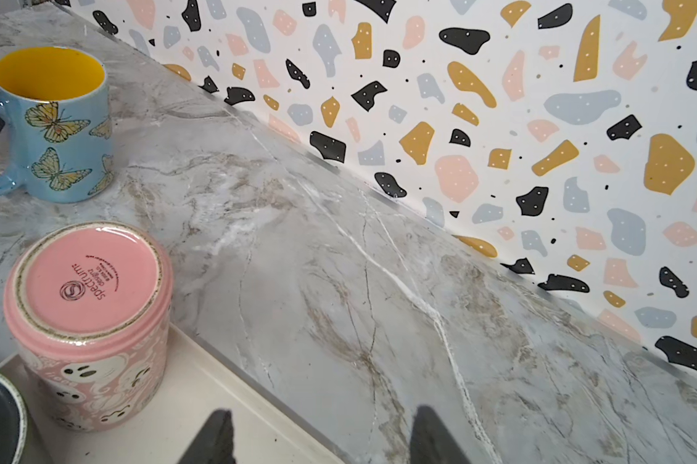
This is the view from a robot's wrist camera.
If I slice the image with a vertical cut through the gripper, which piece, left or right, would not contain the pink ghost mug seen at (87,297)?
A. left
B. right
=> B
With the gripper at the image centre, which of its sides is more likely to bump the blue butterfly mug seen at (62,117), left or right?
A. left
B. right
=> A
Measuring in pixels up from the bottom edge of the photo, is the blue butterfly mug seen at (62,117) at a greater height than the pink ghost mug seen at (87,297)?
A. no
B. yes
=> B
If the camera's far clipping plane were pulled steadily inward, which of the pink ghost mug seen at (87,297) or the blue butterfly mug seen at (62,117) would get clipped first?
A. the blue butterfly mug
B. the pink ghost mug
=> A
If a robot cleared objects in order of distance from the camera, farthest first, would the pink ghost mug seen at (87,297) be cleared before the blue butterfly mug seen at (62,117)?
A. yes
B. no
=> B
